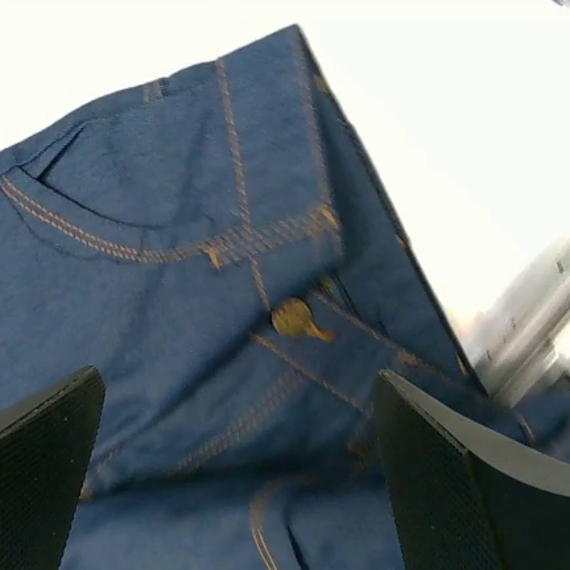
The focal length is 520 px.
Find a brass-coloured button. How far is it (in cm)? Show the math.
Location: (296, 318)
Edges: (300, 335), (304, 303)
Apparent span = √((304 - 300)² + (335 - 303)²) = 32 px
Physical span ≈ 1.8 cm
Distance = focal length · physical span / apparent span = 520 · 1.8 / 32 = 29.2 cm
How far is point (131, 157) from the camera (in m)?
0.271
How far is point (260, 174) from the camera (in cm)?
26.6
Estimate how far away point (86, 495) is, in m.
0.295
